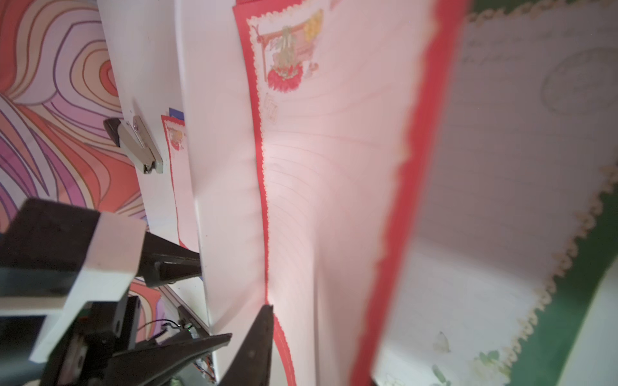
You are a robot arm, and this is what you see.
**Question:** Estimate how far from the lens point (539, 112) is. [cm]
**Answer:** Roughly 8.7 cm from the viewpoint.

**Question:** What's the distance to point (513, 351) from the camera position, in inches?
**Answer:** About 4.2 in.

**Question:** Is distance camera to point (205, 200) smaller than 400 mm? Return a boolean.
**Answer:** true

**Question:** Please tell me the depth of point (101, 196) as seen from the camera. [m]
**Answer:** Its depth is about 0.579 m.

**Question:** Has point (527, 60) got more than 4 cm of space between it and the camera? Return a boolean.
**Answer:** true

